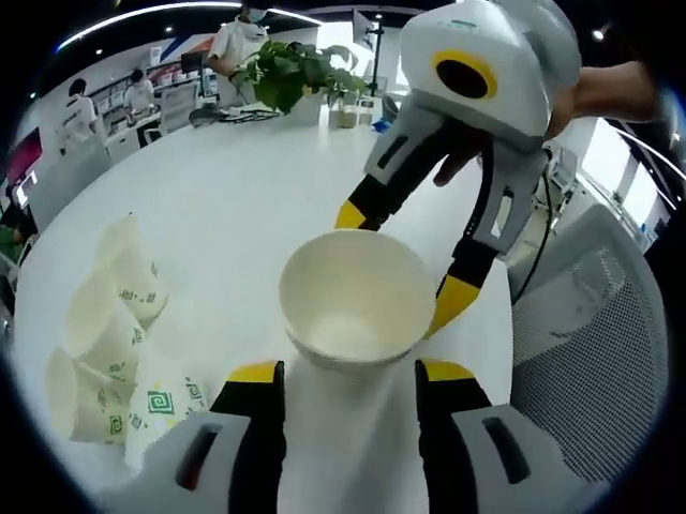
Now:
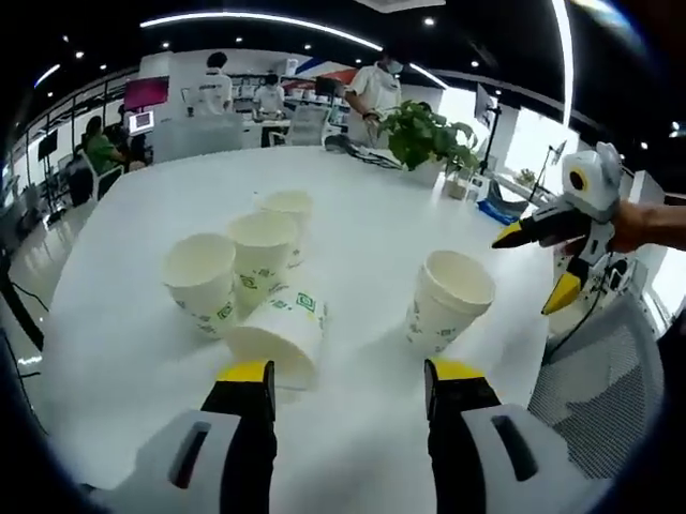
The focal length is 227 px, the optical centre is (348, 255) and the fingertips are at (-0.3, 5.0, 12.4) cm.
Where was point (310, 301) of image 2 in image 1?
[165, 399]
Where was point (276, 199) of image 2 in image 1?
[105, 246]
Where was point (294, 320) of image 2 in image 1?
[153, 440]
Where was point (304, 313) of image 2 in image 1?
[163, 421]
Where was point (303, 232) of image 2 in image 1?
[141, 273]
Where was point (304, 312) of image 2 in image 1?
[163, 419]
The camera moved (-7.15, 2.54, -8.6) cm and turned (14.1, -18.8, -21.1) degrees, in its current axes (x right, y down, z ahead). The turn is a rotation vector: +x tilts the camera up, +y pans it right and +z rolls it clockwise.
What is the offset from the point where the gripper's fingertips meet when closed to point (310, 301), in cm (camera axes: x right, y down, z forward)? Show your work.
Same point in image 1: (165, 399)
Lens distortion: too large to triangulate
Depth ≈ 17.6 cm
Right of the camera = (x − centre x) × depth / focal length = (310 − 348) × 17.6 / 227 = -2.9 cm
Down from the camera = (y − centre y) × depth / focal length = (301 − 255) × 17.6 / 227 = 3.6 cm
Offset = (right, down, depth) − fingertips = (-2.9, 3.6, 17.6) − (-0.3, 5.0, 12.4) = (-2.6, -1.4, 5.2) cm
If I closed now, would that point be between the fingertips? no
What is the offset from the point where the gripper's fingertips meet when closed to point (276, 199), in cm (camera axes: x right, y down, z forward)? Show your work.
Same point in image 1: (105, 246)
Lens distortion: too large to triangulate
Depth ≈ 26.2 cm
Right of the camera ≈ -8.9 cm
Down from the camera ≈ -6.8 cm
Offset = (right, down, depth) − fingertips = (-8.9, -6.8, 26.2) − (-0.3, 5.0, 12.4) = (-8.6, -11.8, 13.8) cm
If I closed now, would that point be between the fingertips? no
